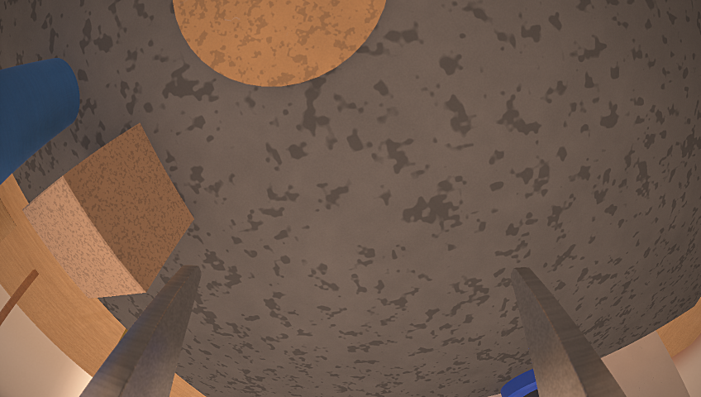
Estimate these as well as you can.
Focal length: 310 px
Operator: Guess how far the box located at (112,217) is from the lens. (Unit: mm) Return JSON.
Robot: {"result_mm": 111}
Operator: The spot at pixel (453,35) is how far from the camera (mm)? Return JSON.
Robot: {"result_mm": 115}
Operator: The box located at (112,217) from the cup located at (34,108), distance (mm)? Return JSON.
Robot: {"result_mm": 77}
